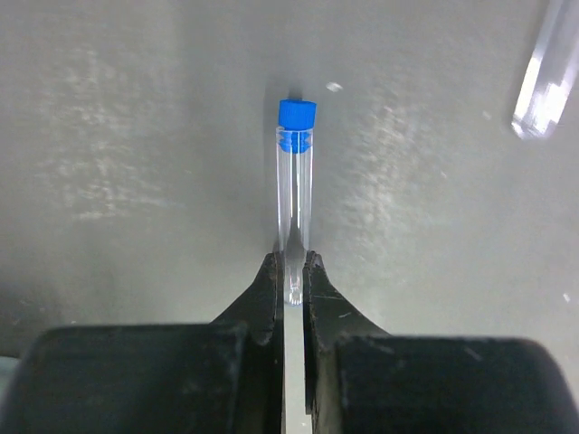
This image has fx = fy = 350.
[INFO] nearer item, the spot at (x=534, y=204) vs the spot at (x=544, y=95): The spot at (x=544, y=95)
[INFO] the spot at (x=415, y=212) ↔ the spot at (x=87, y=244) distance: 0.138 meters
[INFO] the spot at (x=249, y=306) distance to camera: 0.088 meters
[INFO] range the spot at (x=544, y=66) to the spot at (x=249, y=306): 0.140 meters
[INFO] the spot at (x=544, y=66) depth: 0.133 meters
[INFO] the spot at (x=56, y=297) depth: 0.151 meters
